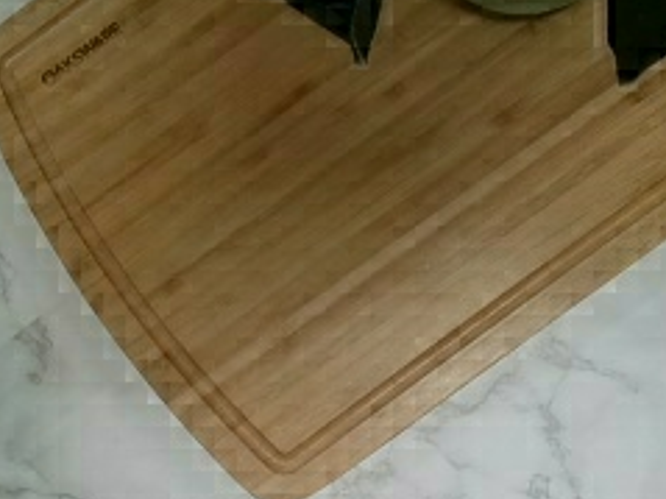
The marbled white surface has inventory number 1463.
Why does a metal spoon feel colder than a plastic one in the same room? Metal conducts heat away from your hand faster than plastic does.
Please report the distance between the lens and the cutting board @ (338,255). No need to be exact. 17 in
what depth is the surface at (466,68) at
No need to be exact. 17 in
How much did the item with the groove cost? Can't tell from the photo.
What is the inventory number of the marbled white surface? 1463
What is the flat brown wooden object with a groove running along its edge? It is a wooden cutting board.
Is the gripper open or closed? The gripper is open, with its two dark fingers spread apart.
